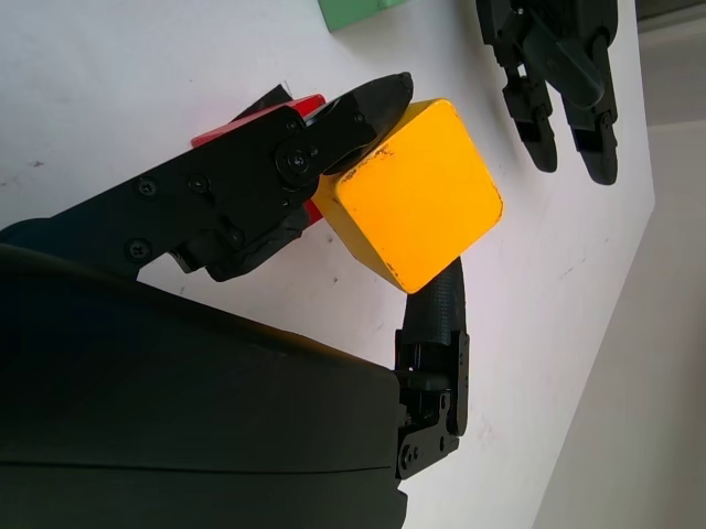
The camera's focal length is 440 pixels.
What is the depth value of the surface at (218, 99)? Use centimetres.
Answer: 20.6 cm
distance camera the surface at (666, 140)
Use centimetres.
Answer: 103.7 cm
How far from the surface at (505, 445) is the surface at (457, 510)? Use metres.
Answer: 0.099 m
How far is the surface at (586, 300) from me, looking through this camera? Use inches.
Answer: 24.3 in
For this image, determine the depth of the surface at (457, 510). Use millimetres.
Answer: 407 mm
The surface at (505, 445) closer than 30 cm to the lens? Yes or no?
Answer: no
